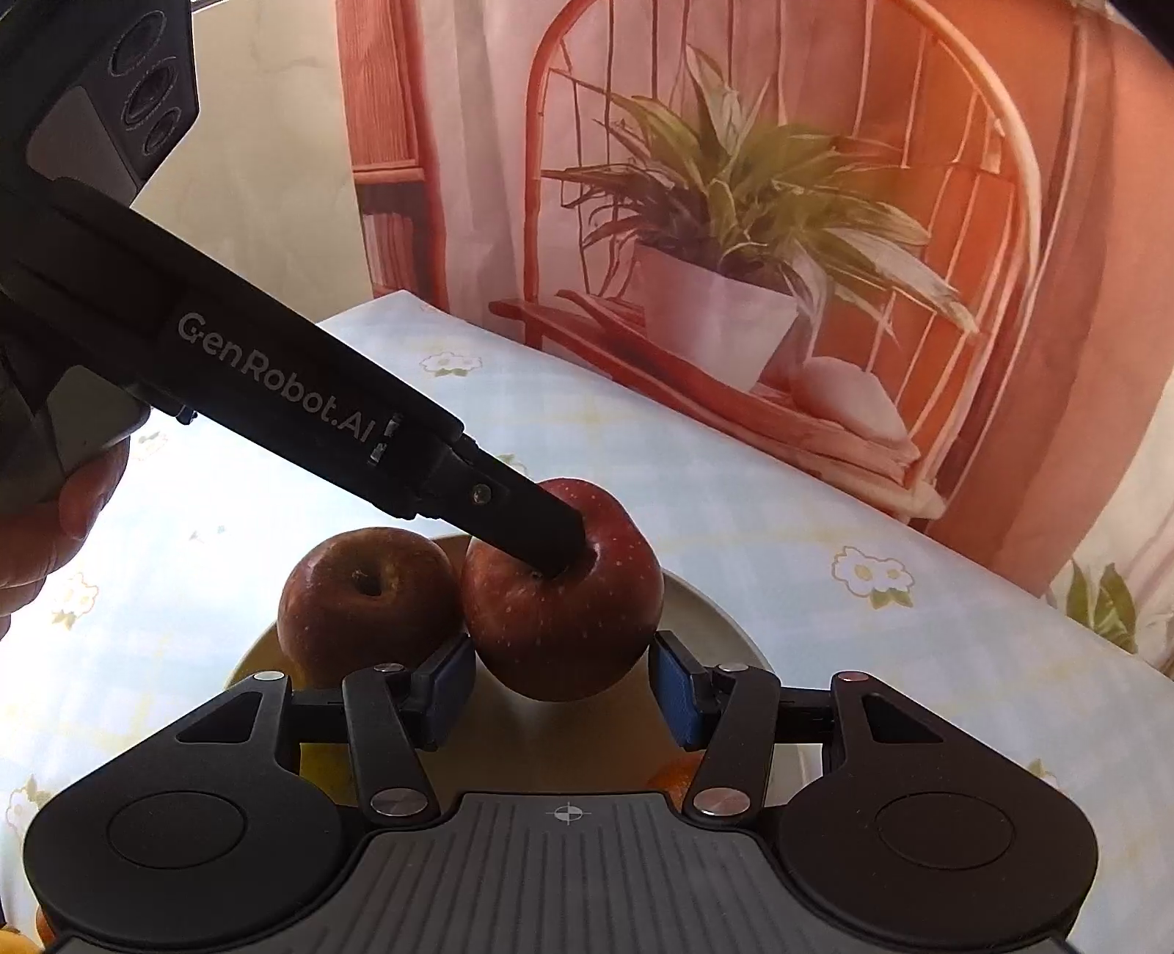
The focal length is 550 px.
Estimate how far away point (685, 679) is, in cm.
10.0
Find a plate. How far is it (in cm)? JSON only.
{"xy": [609, 740], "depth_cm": 17.4}
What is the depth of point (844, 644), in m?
0.21
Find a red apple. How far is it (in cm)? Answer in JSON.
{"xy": [564, 637], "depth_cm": 11.7}
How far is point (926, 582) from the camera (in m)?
0.23
